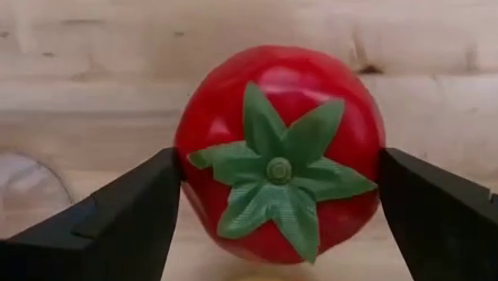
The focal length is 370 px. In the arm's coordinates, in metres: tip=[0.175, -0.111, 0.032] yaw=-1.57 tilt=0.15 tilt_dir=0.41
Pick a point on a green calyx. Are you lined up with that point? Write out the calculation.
Green calyx: at (282, 177)
Spot straight below the gripper: (285, 164)
Offset right in the image ~ -0.001 m
Offset up in the image ~ 0.002 m
Image right, in the arm's axes = (cos(yaw), sin(yaw)) = (cos(-1.57), sin(-1.57)) = (0.001, -1.000)
Image up, in the arm's axes = (-sin(yaw), cos(yaw)) = (1.000, 0.001)
Move = offset right * image right + offset up * image up = -0.001 * (0.001, -1.000) + 0.002 * (1.000, 0.001) = (0.002, 0.001) m
Goal = tip + move = (0.175, -0.111) + (0.002, 0.001) = (0.177, -0.110) m
Distance to move = sqrt(0.002**2 + 0.001**2) = 0.002 m
Lined up (within 0.02 m)? 0.002 < 0.02, so yes
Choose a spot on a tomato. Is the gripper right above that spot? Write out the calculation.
Tomato: at (279, 133)
Spot straight below the gripper: (285, 164)
Offset right in the image ~ -0.002 m
Offset up in the image ~ 0.013 m
Image right, in the arm's axes = (cos(yaw), sin(yaw)) = (cos(-1.57), sin(-1.57)) = (0.001, -1.000)
Image up, in the arm's axes = (-sin(yaw), cos(yaw)) = (1.000, 0.001)
Move = offset right * image right + offset up * image up = -0.002 * (0.001, -1.000) + 0.013 * (1.000, 0.001) = (0.013, 0.002) m
Goal = tip + move = (0.175, -0.111) + (0.013, 0.002) = (0.188, -0.109) m
Distance to move = sqrt(0.013**2 + 0.002**2) = 0.013 m
Lined up (within 0.02 m)? 0.013 < 0.02, so yes
